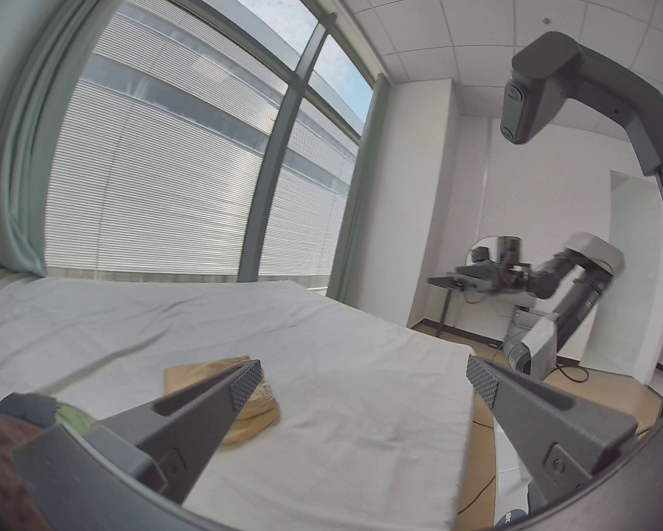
**Along the viewing direction, how far away is the point at <511, 166>? (in meters) Format: JSON**
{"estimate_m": 2.03}

**Determine whether the point at <307, 218> is located at a distance greater than 4.1 m from the camera. Format: JSON**
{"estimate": false}

**the point at <202, 197> further from lens than the point at <433, 177>
Format: JSON**
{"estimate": false}

**Which one is closer up, the point at <355, 453> or the point at <486, 78>? Format: JSON**
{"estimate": "point at <355, 453>"}

**What's the depth to the point at <236, 210>? (in meters) Format: JSON**
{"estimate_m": 1.48}

**How far does the point at <236, 210> sit from the point at <202, 197>? (in meters) Format: JSON**
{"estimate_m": 0.27}

